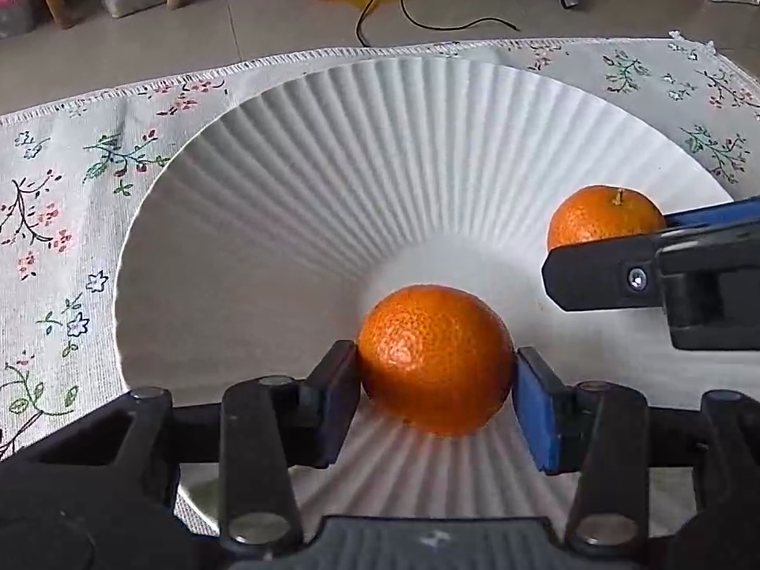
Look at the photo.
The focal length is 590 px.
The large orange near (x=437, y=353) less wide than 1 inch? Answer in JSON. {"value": false}
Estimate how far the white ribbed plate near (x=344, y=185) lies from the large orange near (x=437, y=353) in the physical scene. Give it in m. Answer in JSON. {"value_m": 0.097}
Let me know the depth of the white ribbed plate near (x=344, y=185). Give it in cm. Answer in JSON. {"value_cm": 21.7}
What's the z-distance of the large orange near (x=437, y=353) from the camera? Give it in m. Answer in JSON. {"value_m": 0.138}
